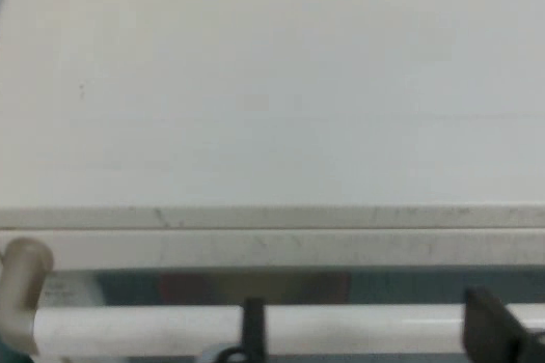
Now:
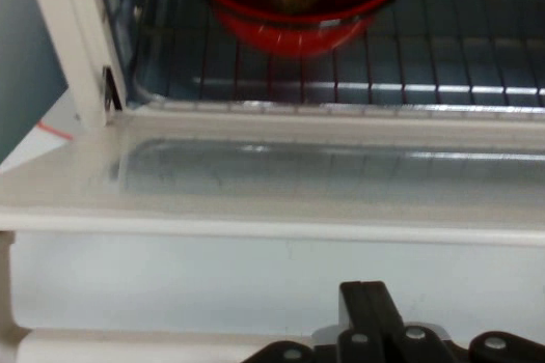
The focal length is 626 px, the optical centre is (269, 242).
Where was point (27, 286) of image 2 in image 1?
out of view
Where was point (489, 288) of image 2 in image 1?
out of view
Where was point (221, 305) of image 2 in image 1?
out of view
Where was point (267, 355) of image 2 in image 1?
on the gripper
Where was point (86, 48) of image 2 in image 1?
out of view
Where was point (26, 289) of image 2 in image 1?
out of view
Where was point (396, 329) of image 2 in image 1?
on the gripper
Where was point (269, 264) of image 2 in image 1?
out of view
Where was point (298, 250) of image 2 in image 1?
out of view
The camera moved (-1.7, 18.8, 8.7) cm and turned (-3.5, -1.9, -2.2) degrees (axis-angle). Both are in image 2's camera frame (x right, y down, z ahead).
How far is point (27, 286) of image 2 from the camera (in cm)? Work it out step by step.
Match in image 1: out of view, so can't triangulate
Estimated depth: about 41.7 cm
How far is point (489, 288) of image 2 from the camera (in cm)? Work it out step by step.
Match in image 1: out of view, so can't triangulate
Estimated depth: about 42.7 cm
